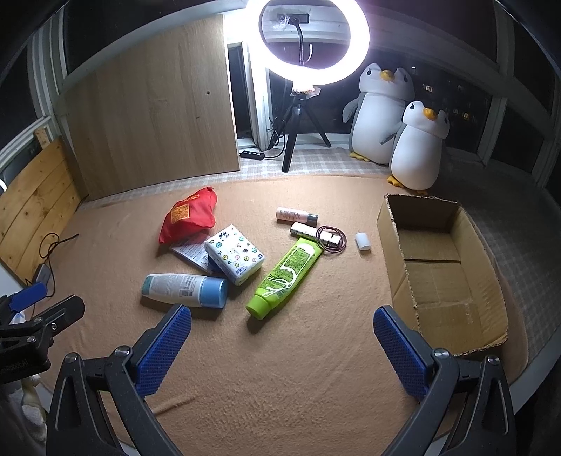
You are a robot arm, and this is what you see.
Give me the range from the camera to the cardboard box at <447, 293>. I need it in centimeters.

Around 25cm.

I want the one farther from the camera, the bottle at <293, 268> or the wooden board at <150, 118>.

The wooden board.

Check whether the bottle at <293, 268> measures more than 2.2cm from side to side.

Yep.

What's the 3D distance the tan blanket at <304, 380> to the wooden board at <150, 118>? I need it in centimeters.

Around 62cm.

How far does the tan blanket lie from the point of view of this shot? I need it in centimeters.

Around 21cm.

